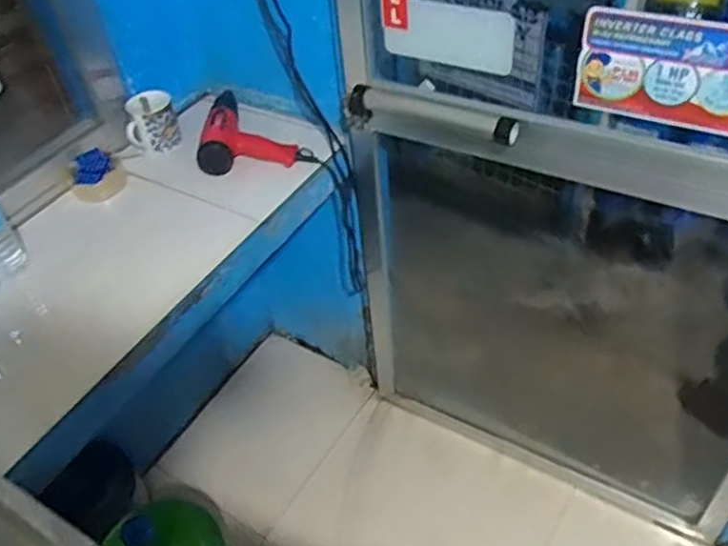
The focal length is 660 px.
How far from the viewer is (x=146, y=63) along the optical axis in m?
1.339

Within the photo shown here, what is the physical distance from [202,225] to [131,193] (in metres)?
0.148

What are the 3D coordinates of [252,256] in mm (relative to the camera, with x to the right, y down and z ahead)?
(-198, -29, 1177)

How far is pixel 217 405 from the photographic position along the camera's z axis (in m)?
1.870

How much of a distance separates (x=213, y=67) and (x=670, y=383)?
1.491 m

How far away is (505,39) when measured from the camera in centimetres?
100.4

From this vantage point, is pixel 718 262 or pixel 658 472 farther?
pixel 718 262

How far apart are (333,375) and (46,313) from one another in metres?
0.885

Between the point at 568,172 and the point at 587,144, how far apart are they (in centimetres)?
6.4

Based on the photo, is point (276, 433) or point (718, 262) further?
point (718, 262)

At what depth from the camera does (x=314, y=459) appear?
5.684 ft

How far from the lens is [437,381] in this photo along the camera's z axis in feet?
6.950

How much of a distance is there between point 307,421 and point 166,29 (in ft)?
3.462

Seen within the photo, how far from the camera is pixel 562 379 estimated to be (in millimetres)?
2031

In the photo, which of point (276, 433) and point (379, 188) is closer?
point (379, 188)

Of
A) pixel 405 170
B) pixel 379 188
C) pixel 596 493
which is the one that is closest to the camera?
pixel 379 188

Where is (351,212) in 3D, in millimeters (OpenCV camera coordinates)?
(-29, -135, 1468)

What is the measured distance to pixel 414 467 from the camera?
1723 mm

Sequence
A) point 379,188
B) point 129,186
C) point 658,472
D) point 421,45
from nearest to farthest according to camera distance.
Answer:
point 421,45 < point 129,186 < point 379,188 < point 658,472

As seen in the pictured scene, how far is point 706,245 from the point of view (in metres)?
2.092

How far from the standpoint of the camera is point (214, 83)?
141.2 centimetres

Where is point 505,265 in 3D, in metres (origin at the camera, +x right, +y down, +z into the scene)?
(0.452, -0.024, 2.126)

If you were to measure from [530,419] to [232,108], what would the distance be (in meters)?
1.270
